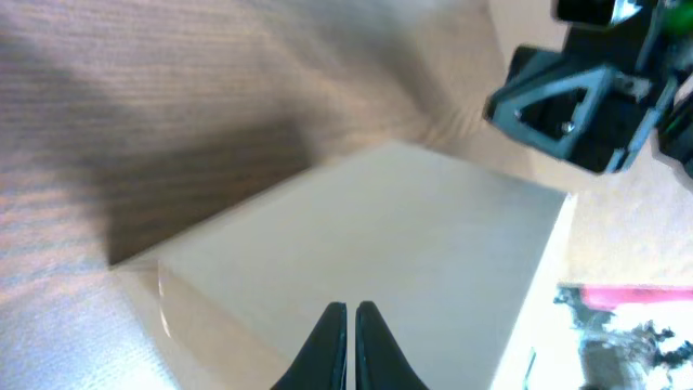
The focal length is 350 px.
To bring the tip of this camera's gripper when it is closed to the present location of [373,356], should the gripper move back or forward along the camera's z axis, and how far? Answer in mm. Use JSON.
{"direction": "back", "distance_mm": 31}

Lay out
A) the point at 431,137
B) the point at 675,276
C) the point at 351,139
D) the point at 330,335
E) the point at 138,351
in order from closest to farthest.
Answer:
the point at 330,335 → the point at 138,351 → the point at 351,139 → the point at 431,137 → the point at 675,276

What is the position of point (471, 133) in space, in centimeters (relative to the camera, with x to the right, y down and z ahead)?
(23.2, -11.8, 66.7)

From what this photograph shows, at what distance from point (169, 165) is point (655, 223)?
1.03 meters

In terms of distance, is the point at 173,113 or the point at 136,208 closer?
the point at 136,208

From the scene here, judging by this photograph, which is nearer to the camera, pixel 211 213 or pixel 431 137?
pixel 211 213

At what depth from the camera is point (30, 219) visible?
195mm

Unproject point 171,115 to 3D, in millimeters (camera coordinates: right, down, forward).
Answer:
(-133, -60, 261)

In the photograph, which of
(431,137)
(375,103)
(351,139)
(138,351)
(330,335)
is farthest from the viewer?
(431,137)

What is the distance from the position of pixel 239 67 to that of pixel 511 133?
0.762ft

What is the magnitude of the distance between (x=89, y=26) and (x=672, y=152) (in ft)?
1.40

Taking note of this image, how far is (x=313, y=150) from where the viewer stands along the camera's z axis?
361mm

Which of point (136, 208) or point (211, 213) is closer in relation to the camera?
point (136, 208)

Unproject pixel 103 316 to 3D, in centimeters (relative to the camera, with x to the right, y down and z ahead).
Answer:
(-14.9, 7.4, 21.1)

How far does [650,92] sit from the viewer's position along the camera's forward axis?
21.5cm

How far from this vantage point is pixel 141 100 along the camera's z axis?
0.811ft

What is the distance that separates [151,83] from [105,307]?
15.5 cm

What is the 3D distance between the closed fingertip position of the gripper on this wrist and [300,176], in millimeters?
256

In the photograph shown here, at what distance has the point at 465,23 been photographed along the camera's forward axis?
2.421 feet

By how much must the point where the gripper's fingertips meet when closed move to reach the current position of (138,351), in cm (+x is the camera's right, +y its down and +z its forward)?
(-13.3, 6.5, 12.6)

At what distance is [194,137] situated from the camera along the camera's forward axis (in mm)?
272

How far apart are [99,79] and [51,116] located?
0.04 metres

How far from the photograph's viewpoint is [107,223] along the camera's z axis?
0.22m

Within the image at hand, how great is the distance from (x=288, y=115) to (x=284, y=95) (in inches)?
0.78

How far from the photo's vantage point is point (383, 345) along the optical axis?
0.07 m

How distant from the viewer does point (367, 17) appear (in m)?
0.47

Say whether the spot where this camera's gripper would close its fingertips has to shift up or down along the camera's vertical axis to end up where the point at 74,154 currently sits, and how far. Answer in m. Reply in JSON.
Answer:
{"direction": "up", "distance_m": 0.059}
